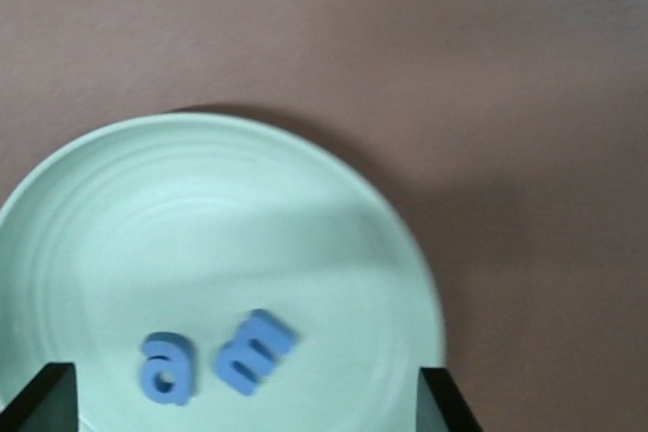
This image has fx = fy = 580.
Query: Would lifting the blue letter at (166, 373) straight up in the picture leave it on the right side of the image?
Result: No
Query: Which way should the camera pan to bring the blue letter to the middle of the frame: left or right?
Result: Left
